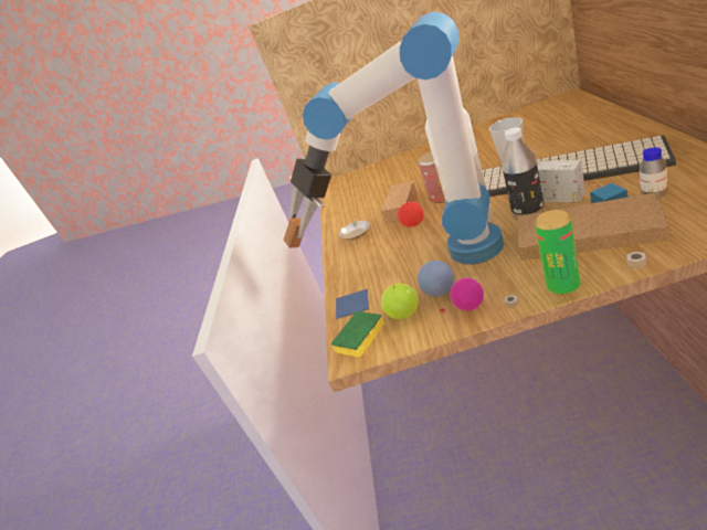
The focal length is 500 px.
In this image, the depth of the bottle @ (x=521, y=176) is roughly 38.7 inches.
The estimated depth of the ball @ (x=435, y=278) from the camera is 35.0 inches.
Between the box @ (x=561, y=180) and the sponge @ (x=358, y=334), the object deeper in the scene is the box.
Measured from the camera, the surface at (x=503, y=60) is 58.8 inches away.
